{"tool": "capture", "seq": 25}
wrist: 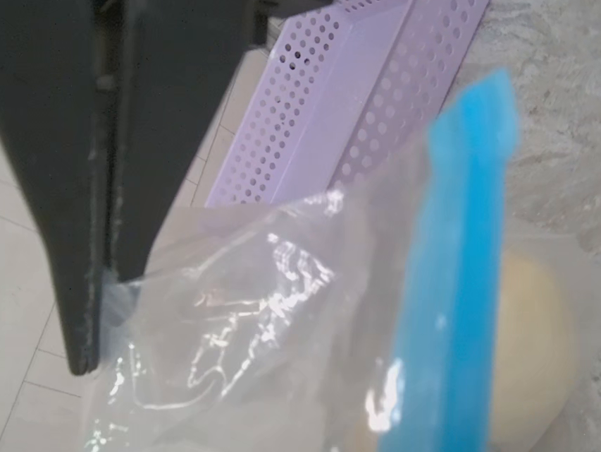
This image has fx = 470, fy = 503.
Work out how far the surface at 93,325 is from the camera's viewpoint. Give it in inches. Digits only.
4.2
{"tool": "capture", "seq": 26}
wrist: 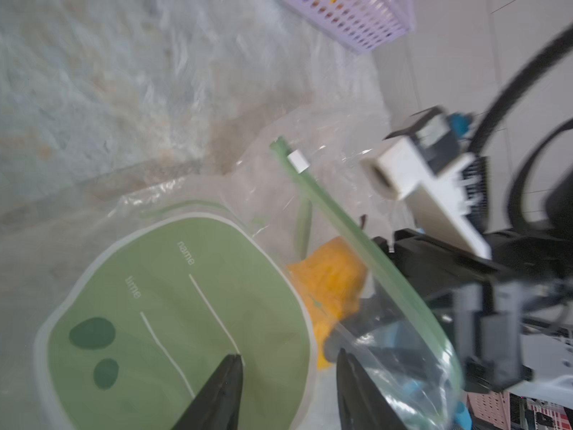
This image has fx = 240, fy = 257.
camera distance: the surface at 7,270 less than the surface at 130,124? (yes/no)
yes
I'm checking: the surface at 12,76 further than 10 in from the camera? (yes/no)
no
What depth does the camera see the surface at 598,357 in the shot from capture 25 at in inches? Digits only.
9.9
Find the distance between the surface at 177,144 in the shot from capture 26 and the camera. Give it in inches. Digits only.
7.0
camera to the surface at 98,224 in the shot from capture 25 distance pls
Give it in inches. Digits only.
3.5
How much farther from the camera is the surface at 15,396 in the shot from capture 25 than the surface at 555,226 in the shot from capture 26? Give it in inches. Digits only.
14.8
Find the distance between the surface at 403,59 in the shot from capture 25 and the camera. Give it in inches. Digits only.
15.7
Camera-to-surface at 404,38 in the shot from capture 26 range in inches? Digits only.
18.0
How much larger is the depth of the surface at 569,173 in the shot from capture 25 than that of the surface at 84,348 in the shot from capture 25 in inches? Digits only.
7.9
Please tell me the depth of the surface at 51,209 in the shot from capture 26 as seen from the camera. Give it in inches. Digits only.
5.0
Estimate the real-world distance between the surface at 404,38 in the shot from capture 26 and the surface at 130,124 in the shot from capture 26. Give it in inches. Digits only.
20.0
